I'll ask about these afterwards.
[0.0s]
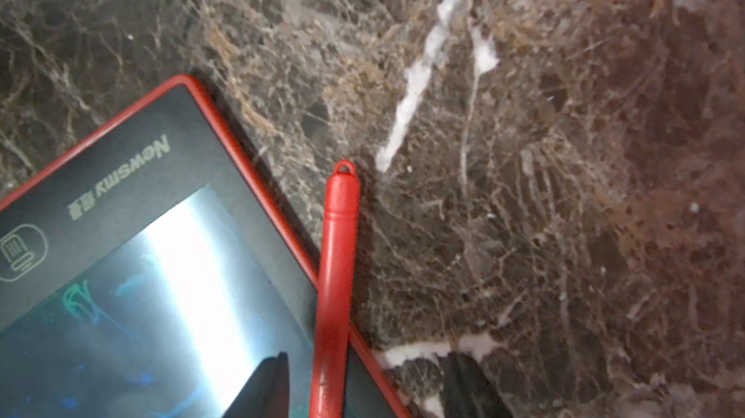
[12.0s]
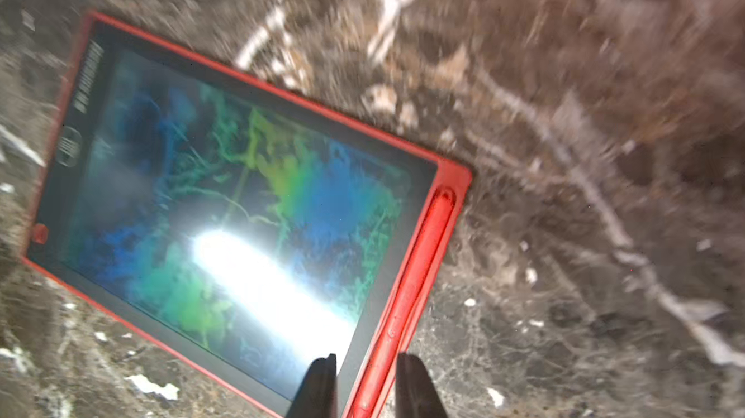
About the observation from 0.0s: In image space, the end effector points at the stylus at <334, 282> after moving up.
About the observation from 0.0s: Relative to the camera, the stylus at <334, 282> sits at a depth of 10 cm.
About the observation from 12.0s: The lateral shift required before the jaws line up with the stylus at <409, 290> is 2 cm right.
